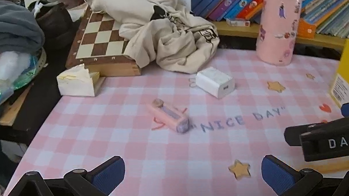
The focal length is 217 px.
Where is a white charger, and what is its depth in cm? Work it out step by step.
Position in the image: (216, 82)
Opposite edges: (198, 72), (232, 92)
Size in pixels = √((232 − 198)² + (92 − 72)²) = 39 px
Physical size ≈ 6.6 cm
Distance from the camera = focal length × physical size ÷ size in pixels = 217 × 6.6 ÷ 39 = 36.7 cm
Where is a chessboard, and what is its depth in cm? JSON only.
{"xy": [97, 41], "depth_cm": 38.3}
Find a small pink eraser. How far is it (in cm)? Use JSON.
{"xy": [169, 114], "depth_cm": 30.0}
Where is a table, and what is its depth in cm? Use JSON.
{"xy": [141, 154], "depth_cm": 26.0}
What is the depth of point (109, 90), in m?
0.37
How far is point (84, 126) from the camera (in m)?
0.29
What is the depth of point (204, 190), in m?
0.22
